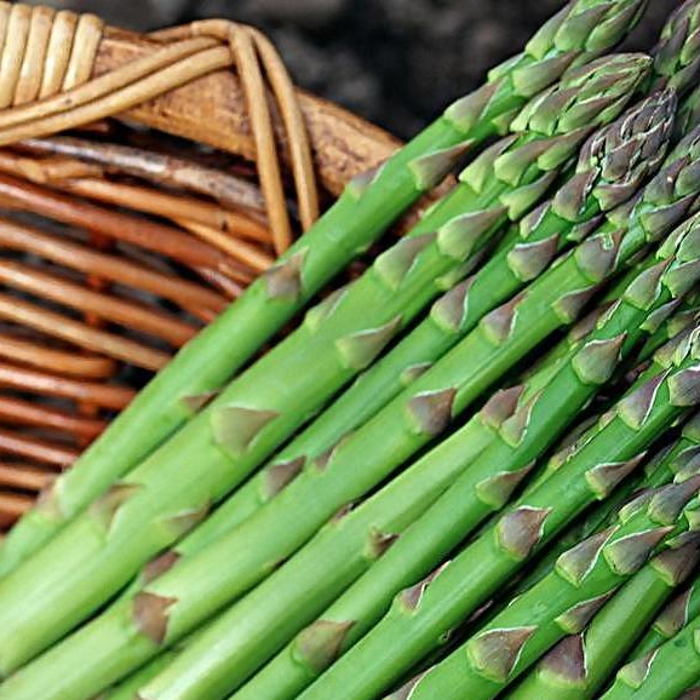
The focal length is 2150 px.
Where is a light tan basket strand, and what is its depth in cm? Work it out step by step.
Pixel: (291, 131)
Endpoints: (259, 32), (315, 221)
Apparent size = sqrt((315 - 259)^2 + (221 - 32)^2) = 197 px
True size ≈ 4.7 cm
Distance = focal length * true size / apparent size = 2150 * 4.7 / 197 = 51.3 cm
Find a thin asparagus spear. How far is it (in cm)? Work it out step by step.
Pixel: (472, 298)
Endpoints: (178, 552), (672, 109)
Apparent size = sqrt((672 - 178)^2 + (552 - 109)^2) = 664 px
True size ≈ 14.8 cm
Distance = focal length * true size / apparent size = 2150 * 14.8 / 664 = 47.9 cm
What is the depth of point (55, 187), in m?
0.530
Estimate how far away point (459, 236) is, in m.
0.483
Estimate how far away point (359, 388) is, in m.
0.488
